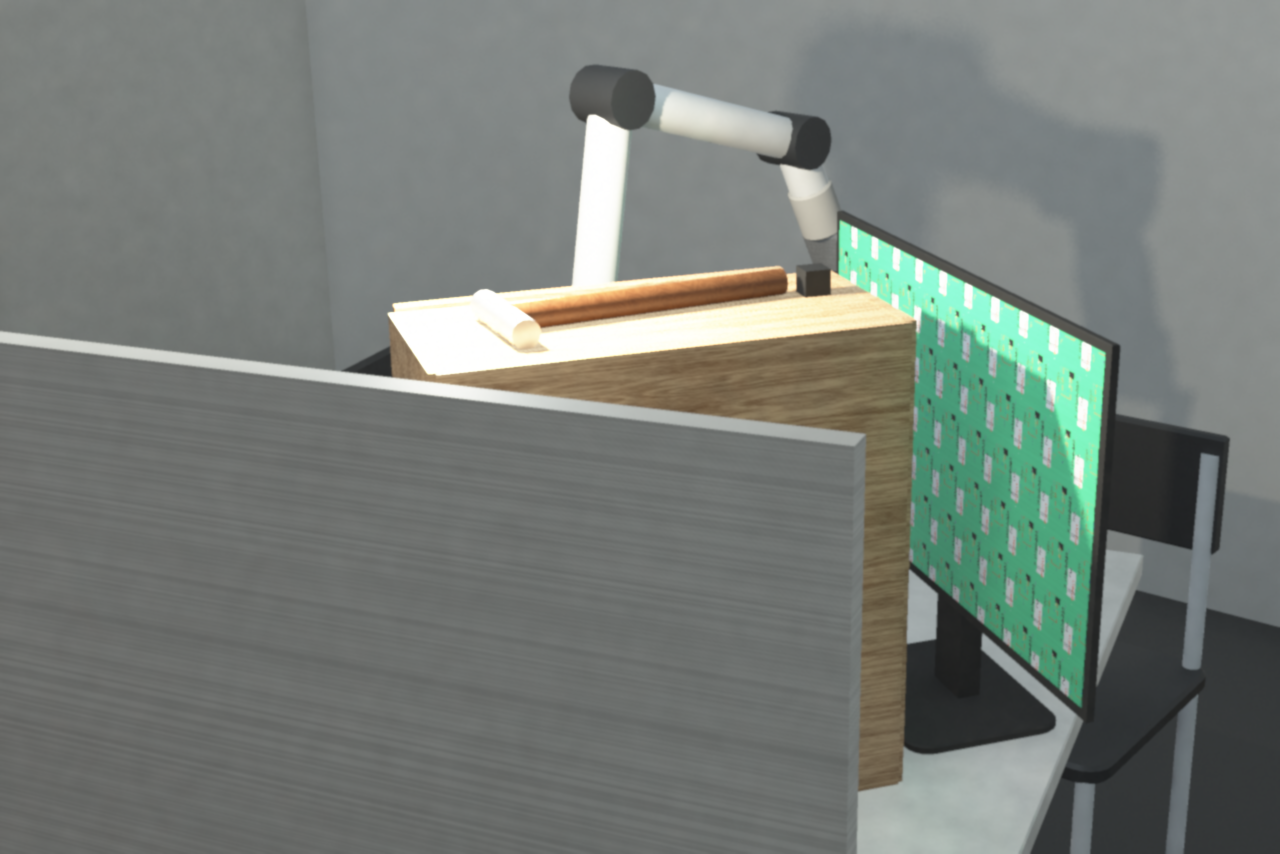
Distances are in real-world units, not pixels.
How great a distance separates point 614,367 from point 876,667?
0.408 m

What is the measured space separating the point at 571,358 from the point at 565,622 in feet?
1.650

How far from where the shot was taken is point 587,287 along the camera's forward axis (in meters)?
1.744

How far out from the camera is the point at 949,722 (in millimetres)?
1794

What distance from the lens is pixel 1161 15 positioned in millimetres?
3765

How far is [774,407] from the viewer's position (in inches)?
60.39

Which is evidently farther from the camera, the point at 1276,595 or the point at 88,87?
the point at 88,87

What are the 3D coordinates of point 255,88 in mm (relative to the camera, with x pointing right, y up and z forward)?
(-1179, 1038, 5379)

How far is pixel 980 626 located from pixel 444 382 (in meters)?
0.635

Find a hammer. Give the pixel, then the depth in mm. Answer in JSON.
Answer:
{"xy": [619, 303], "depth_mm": 1566}

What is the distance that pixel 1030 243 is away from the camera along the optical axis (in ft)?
13.479

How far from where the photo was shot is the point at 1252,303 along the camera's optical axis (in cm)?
381.0

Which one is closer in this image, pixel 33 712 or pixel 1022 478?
pixel 33 712

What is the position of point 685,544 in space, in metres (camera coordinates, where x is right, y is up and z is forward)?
(0.025, -0.063, 0.945)

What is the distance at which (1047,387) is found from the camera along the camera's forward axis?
1.565m

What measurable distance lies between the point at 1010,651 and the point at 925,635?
31.4cm

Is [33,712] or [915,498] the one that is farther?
[915,498]

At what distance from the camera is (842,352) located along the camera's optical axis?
153.7 cm
